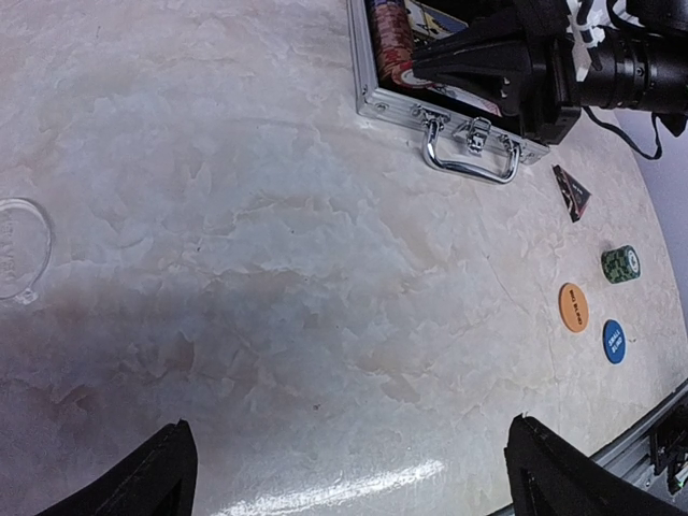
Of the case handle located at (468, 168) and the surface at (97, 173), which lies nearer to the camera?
surface at (97, 173)

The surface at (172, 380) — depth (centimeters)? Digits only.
18.1

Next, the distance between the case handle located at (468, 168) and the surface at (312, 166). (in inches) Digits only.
5.5

